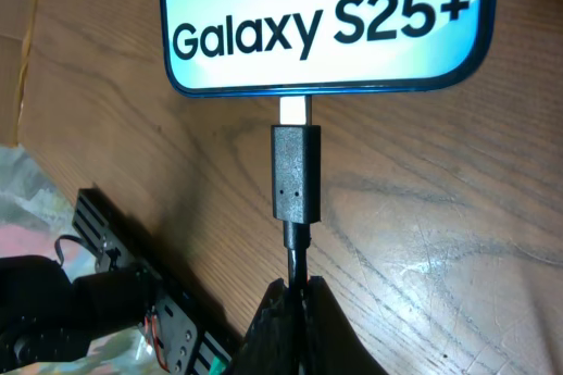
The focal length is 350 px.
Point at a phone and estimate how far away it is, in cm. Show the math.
Pixel: (263, 40)
Opposite edges: (163, 41), (489, 41)
Size in pixels = 489 − 163 = 326 px
Physical size ≈ 7.1 cm
Distance = focal length × physical size ÷ size in pixels = 350 × 7.1 ÷ 326 = 7.6 cm
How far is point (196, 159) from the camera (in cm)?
36.1
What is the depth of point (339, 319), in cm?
7.1
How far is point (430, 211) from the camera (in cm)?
22.1
